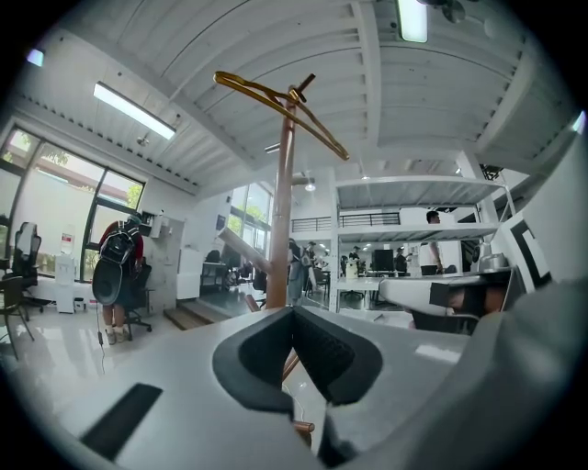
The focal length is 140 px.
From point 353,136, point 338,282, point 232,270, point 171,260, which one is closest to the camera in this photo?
point 338,282

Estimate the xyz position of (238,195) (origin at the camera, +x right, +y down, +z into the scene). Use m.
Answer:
(-1.999, -1.443, 4.694)

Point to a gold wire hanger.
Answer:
[242,83]

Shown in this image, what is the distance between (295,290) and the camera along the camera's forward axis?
2.346 m

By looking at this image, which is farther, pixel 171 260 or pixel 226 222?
pixel 226 222

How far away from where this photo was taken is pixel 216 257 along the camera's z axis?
10.964 feet

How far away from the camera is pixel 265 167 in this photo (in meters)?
2.270

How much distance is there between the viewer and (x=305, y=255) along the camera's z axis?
2.510 m

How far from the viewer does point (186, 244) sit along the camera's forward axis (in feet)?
8.792

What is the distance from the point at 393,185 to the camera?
1.051 m

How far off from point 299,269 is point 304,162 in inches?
70.98

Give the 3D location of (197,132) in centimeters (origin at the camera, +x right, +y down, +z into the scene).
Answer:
(-144.7, -155.0, 155.9)

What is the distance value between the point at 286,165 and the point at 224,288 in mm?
4182

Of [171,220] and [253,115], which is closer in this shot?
[253,115]

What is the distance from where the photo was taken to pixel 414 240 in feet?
4.241

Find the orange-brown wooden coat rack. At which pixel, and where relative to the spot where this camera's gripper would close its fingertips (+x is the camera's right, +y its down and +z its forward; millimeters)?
[281, 212], offset (-29, -92, 126)

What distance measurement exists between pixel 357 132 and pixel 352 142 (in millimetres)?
171

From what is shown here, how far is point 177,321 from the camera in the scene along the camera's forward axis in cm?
160.0

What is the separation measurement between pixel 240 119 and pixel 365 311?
9.198 ft
